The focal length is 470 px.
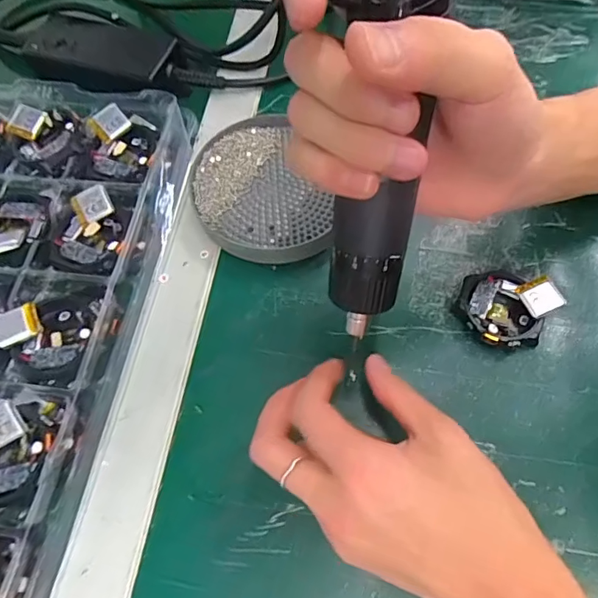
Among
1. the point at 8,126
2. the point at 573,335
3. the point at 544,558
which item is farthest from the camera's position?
the point at 8,126

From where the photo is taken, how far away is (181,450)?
0.880ft

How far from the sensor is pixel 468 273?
0.31 m

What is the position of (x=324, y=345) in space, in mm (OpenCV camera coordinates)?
(17, 29, 291)

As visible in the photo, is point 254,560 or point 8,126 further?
point 8,126

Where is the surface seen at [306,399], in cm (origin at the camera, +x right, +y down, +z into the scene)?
(0.4, 5.0, 23.2)

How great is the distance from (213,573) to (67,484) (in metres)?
0.10

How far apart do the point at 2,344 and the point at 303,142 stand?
0.699 ft

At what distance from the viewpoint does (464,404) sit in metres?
0.27

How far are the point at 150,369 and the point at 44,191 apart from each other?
5.97 inches

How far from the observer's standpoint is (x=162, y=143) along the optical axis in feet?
1.14

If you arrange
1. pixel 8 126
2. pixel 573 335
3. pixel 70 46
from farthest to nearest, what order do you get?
pixel 70 46 → pixel 8 126 → pixel 573 335

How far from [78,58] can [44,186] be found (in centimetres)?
11.9

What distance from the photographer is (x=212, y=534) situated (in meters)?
0.25

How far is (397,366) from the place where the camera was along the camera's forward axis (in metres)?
0.28

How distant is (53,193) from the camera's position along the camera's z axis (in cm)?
34.1

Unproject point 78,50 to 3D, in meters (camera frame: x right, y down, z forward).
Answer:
(-0.172, -0.195, 0.398)

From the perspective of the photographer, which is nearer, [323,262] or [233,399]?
[233,399]

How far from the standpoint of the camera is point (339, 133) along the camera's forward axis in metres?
0.17

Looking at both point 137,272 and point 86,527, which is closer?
point 86,527

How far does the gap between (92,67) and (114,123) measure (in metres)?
0.07

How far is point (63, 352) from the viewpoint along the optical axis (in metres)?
0.28

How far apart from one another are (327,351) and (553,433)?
13.8 cm
